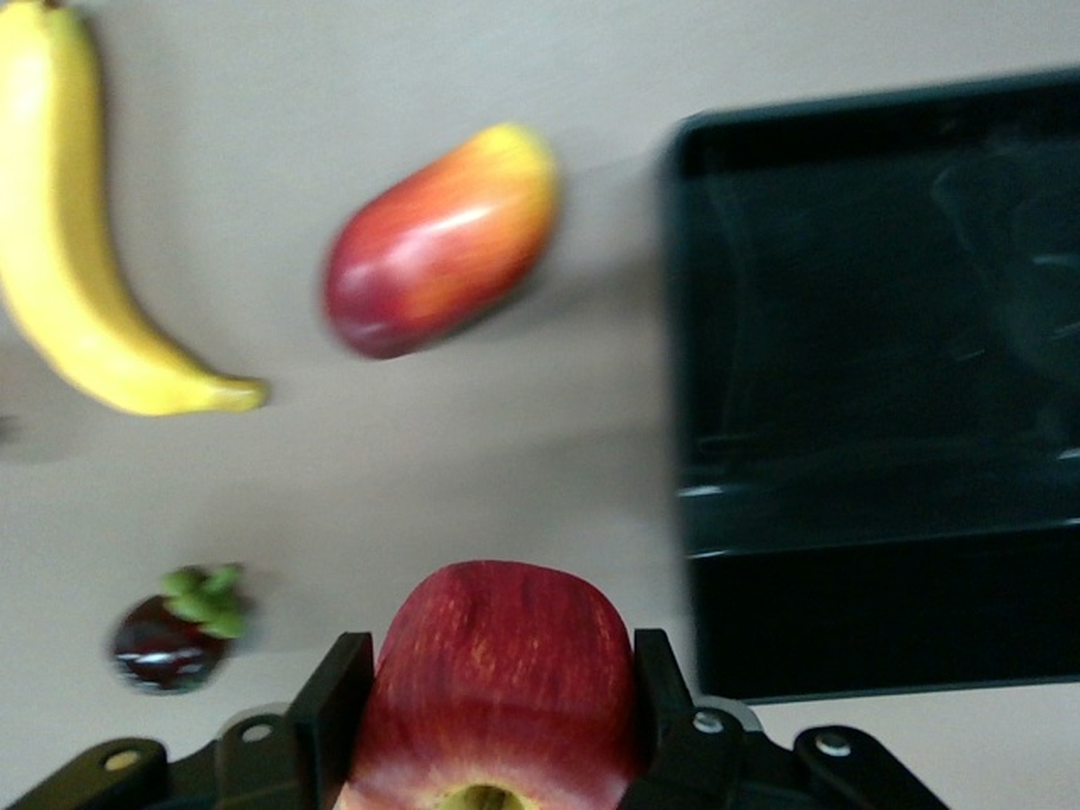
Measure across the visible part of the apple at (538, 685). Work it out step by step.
Real size ≈ 5.5 cm
Opposite edges: (373, 685), (635, 685)
Apparent size = 635 − 373 = 262 px
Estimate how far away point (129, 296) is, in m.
0.327
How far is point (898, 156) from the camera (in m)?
0.292
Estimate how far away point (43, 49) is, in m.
0.263
